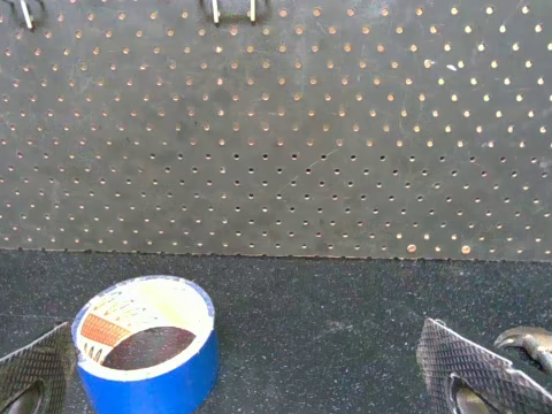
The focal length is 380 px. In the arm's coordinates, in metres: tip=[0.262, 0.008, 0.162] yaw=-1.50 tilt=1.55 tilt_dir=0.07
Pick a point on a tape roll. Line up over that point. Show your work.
Tape roll: at (146, 344)
Spot straight below the gripper: below the image
Error right in the image ≈ -0.082 m
Error up in the image ≈ 0.127 m
Image right, in the arm's axes = (cos(yaw), sin(yaw)) = (cos(-1.50), sin(-1.50)) = (0.071, -0.997)
Image up, in the arm's axes = (-sin(yaw), cos(yaw)) = (0.997, 0.071)
Move = error right * image right + error up * image up = -0.082 * (0.071, -0.997) + 0.127 * (0.997, 0.071) = (0.121, 0.091) m
Target = tip + move = (0.262, 0.008) + (0.121, 0.091) = (0.383, 0.099) m
Length of the move = sqrt(0.121^2 + 0.091^2) = 0.151 m
Lined up already (within 0.02 m)? 0.151 >= 0.02, so no
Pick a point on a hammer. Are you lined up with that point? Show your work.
Hammer: at (542, 343)
Spot straight below the gripper: below the image
Error right in the image ≈ 0.205 m
Error up in the image ≈ 0.116 m
Image right, in the arm's axes = (cos(yaw), sin(yaw)) = (cos(-1.50), sin(-1.50)) = (0.071, -0.997)
Image up, in the arm's axes = (-sin(yaw), cos(yaw)) = (0.997, 0.071)
Move = error right * image right + error up * image up = 0.205 * (0.071, -0.997) + 0.116 * (0.997, 0.071) = (0.130, -0.196) m
Target = tip + move = (0.262, 0.008) + (0.130, -0.196) = (0.392, -0.188) m
Length of the move = sqrt(0.130^2 + (-0.196)^2) = 0.235 m
Lined up (within 0.02 m)? 0.235 >= 0.02, so no
